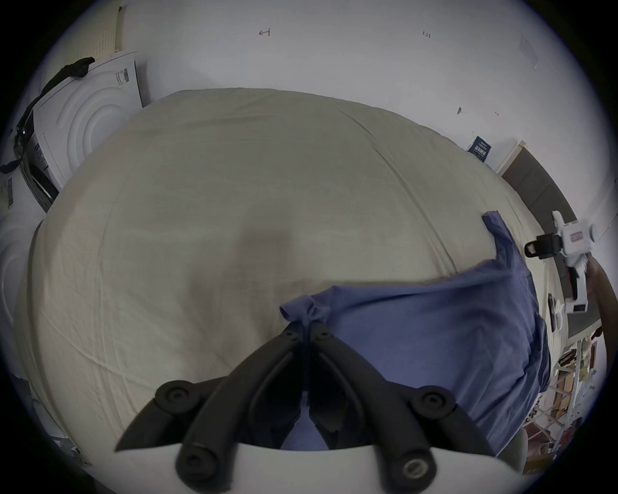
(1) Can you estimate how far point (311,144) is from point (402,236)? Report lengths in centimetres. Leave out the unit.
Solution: 20.9
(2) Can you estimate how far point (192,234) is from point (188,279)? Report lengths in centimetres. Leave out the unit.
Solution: 4.8
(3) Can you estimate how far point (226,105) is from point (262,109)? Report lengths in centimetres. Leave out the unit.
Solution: 11.8
